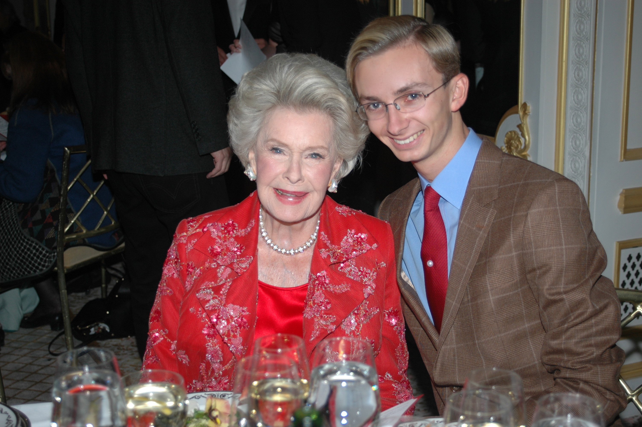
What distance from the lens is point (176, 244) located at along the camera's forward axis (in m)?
1.65

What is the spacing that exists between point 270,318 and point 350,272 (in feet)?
0.95

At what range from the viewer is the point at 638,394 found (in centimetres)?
151

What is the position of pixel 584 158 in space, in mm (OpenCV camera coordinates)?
(1225, -254, 2494)

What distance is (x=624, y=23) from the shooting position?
7.98 ft

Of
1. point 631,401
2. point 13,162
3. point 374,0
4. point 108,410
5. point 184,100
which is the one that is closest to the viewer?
point 108,410

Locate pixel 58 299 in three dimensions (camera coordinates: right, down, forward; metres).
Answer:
(-1.81, 0.59, 3.71)

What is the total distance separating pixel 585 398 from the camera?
2.58 feet

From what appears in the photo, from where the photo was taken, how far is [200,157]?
7.87 feet

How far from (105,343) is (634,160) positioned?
3.15 meters

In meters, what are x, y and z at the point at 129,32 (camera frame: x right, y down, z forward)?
(-0.82, -0.77, 2.28)

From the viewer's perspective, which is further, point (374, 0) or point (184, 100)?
point (374, 0)

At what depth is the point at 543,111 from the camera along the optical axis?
2480 mm

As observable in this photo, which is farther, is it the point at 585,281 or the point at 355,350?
the point at 585,281

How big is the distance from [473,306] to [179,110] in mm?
1556

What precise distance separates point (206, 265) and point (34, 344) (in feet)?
7.71

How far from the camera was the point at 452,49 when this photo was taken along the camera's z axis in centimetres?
153

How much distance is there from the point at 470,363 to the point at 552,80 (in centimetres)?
157

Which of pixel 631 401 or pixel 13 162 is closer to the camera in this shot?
pixel 631 401

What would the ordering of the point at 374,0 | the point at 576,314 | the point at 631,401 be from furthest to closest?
the point at 374,0 → the point at 631,401 → the point at 576,314

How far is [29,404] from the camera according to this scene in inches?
42.4

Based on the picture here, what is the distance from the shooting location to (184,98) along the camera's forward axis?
7.55 feet

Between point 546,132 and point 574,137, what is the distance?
12 cm
